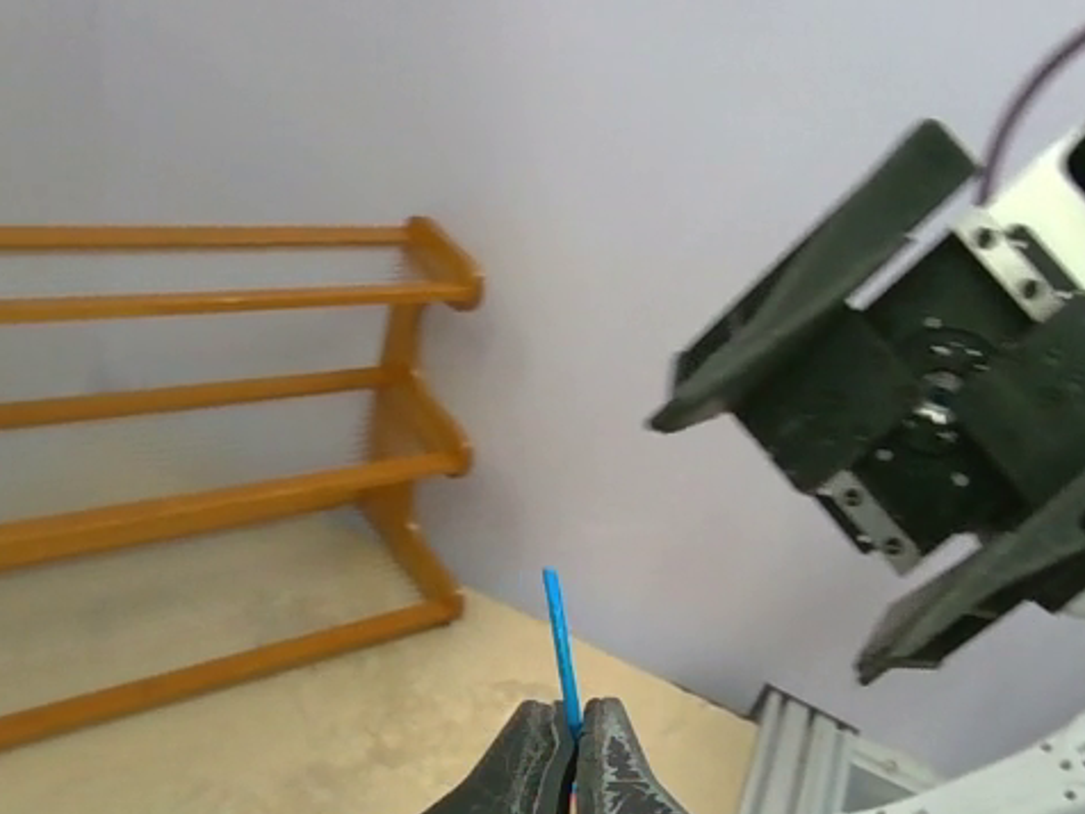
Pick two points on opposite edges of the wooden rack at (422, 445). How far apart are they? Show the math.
Real span ≈ 33.7 cm
Opposite edges: (21, 227), (157, 703)
Apparent span = √((157 - 21)² + (703 - 227)²) = 495 px
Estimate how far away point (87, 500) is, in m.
0.762
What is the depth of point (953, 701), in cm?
90.4
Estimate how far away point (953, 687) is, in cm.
89.9
